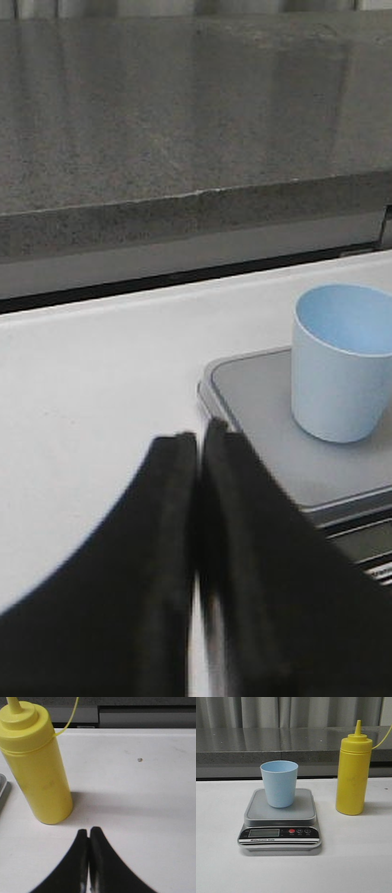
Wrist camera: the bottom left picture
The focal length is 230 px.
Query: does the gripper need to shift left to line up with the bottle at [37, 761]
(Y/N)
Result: Y.
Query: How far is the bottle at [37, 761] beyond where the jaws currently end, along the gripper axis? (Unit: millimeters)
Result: 137
